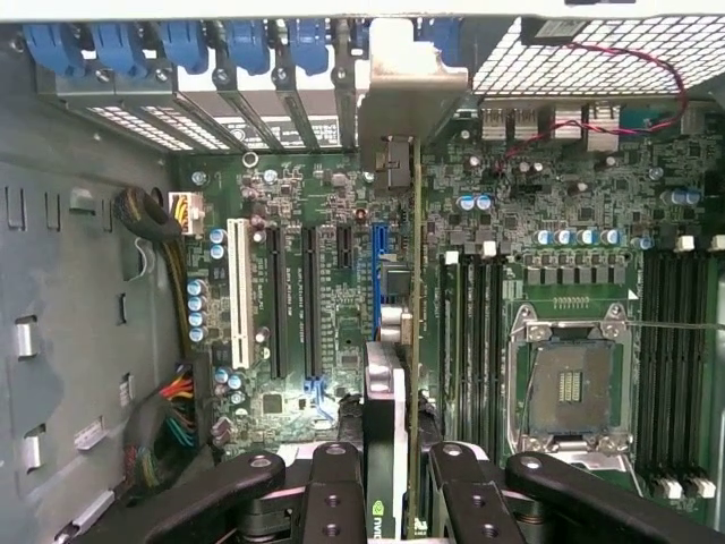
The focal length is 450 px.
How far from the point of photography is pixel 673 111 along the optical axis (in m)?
0.24

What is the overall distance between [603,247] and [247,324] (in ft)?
0.70

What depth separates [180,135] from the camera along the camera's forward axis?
212 millimetres

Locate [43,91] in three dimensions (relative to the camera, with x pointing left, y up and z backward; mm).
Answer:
(108, 63, -150)

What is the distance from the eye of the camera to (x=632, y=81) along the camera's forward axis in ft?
0.66

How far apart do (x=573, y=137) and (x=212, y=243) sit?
0.20 m

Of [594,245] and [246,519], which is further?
[594,245]

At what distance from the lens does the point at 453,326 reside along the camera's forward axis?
0.27 meters

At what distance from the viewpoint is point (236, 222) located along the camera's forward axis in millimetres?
249

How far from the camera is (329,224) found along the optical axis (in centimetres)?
26.2

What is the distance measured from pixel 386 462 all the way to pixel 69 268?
0.14 metres

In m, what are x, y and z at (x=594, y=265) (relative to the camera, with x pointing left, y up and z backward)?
(-0.139, 0.007, -0.265)

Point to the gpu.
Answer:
(414, 285)

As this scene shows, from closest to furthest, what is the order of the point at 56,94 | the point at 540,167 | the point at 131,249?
the point at 56,94, the point at 131,249, the point at 540,167

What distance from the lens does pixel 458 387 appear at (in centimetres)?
26.8

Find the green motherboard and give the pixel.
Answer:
(306, 227)

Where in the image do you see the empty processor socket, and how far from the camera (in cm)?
(573, 385), 27.0 cm

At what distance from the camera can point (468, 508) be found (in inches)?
3.16

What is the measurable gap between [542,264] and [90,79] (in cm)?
23.8

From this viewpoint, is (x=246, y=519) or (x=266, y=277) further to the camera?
(x=266, y=277)
